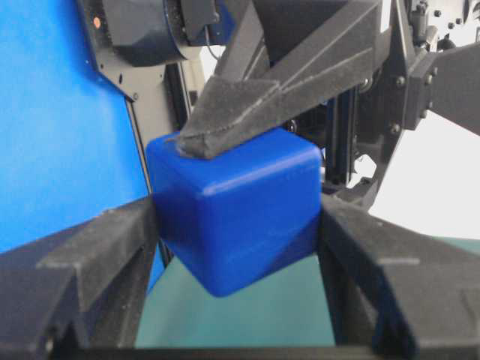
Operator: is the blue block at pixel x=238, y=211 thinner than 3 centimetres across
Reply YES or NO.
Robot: NO
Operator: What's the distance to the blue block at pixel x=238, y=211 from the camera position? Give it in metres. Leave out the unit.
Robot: 0.126
